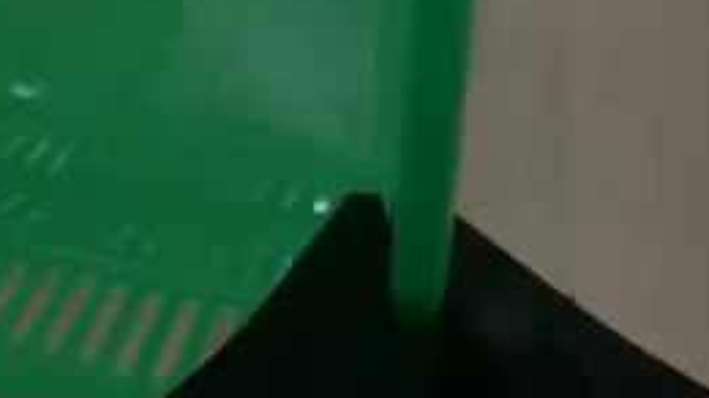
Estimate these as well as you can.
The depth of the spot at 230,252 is 17.4cm.
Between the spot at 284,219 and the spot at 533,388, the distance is 11.5cm.
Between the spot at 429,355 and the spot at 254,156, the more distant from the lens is the spot at 254,156.
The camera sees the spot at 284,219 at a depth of 17.6cm.
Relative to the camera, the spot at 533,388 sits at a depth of 6.5cm.
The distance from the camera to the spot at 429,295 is 8.3cm.
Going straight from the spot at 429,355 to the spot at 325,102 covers 9.3cm.
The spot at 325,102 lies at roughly 17.1cm from the camera.
